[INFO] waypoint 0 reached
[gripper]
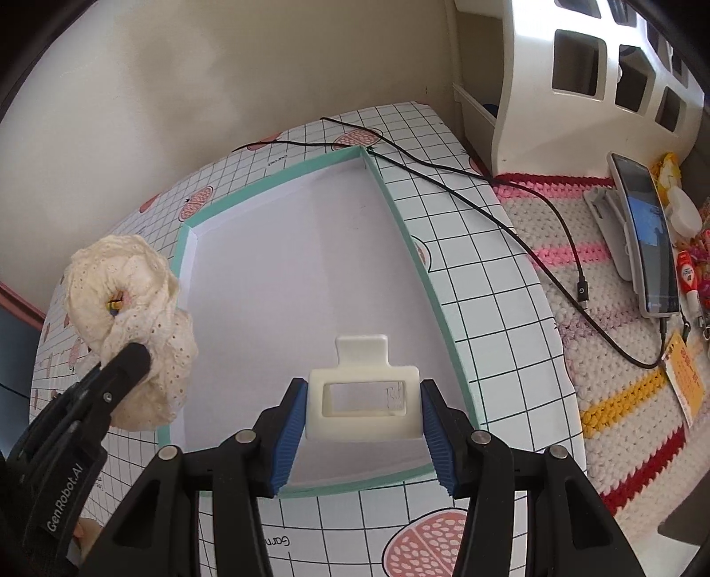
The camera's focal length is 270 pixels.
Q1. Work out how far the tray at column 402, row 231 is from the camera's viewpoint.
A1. 19.4 centimeters

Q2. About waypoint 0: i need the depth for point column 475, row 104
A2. 29.0 centimeters

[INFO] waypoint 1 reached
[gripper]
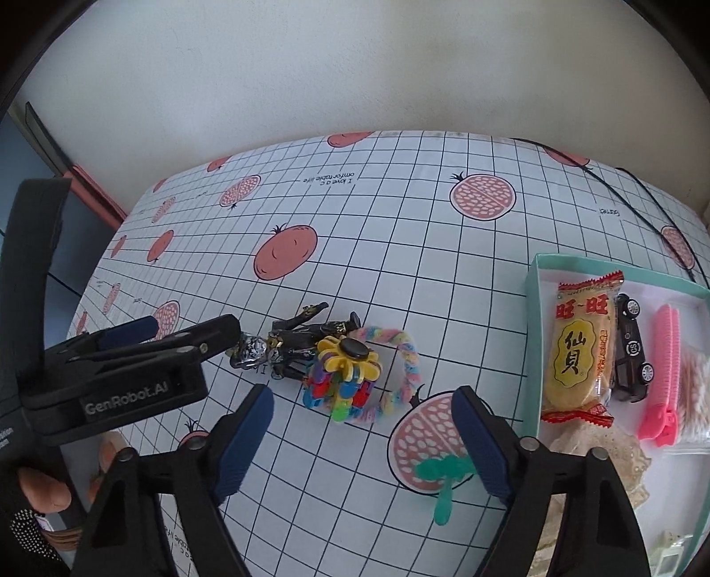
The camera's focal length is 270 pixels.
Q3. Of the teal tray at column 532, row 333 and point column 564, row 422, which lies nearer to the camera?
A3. point column 564, row 422

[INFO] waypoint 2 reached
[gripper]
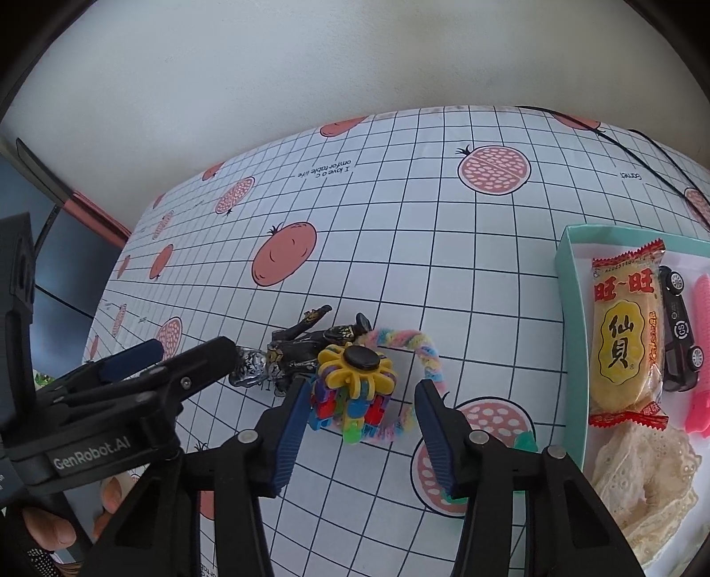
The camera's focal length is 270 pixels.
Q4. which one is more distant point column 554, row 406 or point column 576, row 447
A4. point column 554, row 406

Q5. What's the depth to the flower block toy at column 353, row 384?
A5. 10.6 centimeters

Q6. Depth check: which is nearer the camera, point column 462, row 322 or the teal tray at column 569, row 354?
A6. the teal tray at column 569, row 354

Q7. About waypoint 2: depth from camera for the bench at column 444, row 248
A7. 17.3 centimeters

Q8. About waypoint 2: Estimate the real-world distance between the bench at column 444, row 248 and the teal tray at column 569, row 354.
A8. 10.4 centimeters

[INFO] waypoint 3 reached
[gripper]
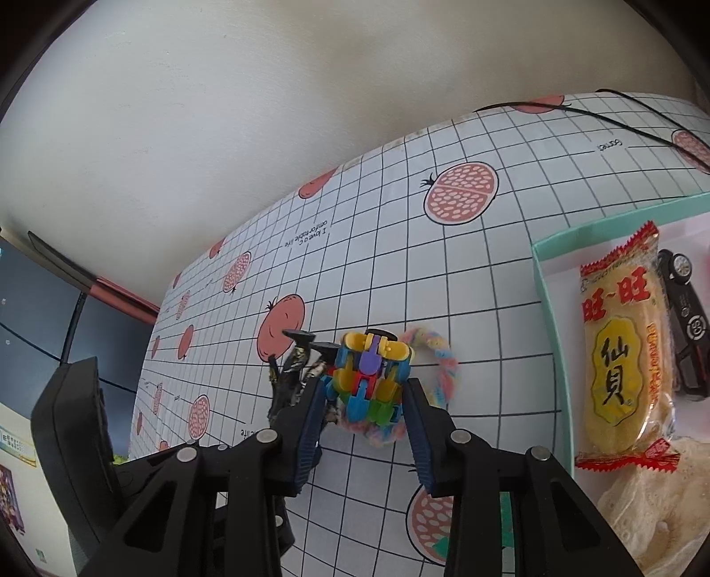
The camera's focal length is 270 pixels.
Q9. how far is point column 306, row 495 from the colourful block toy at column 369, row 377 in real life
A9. 11.7 centimeters

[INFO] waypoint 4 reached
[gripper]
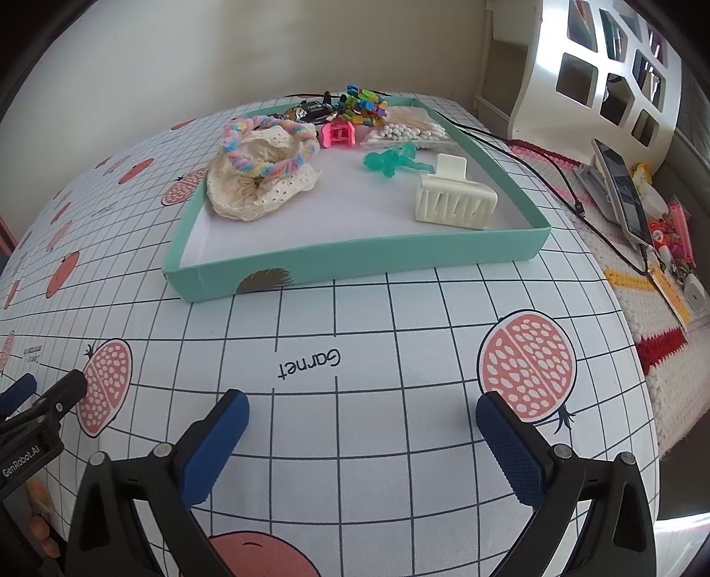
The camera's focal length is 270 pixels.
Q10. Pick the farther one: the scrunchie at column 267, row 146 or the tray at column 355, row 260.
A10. the scrunchie

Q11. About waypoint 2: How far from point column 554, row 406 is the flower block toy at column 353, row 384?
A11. 10.8 centimeters

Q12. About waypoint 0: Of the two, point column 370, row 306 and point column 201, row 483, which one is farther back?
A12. point column 370, row 306

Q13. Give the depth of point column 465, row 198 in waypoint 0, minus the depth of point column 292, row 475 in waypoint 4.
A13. 12.5 centimeters

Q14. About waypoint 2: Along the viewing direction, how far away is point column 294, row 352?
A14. 14.9 centimeters

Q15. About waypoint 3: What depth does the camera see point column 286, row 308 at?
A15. 25.4 centimeters

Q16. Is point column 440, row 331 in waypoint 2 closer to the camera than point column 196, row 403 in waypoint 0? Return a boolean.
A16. true

